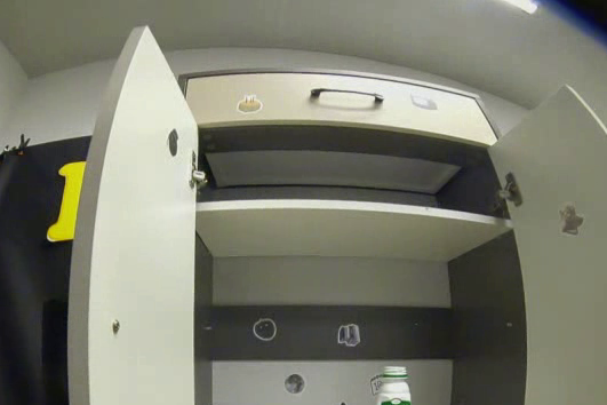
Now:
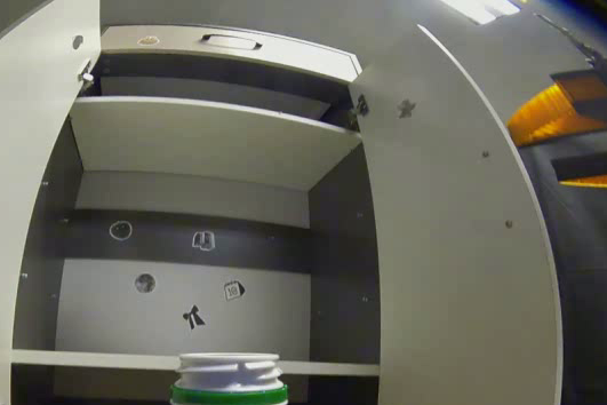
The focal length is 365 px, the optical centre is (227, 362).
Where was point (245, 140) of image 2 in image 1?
[381, 234]
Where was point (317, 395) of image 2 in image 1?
out of view
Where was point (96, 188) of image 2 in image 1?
[230, 280]
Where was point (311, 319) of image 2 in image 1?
out of view
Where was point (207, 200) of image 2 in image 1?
[346, 288]
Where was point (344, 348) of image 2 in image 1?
out of view
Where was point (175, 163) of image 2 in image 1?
[310, 251]
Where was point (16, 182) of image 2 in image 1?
[179, 371]
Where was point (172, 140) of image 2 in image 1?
[306, 237]
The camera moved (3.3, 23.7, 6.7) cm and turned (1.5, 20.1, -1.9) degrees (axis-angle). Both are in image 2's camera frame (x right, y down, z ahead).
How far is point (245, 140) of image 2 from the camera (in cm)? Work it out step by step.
Same point in image 1: (381, 234)
Lens distortion: too large to triangulate
Depth by eye ≈ 56.4 cm
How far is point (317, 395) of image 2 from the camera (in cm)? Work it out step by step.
Same point in image 1: out of view, so can't triangulate
Depth by eye ≈ 65.4 cm
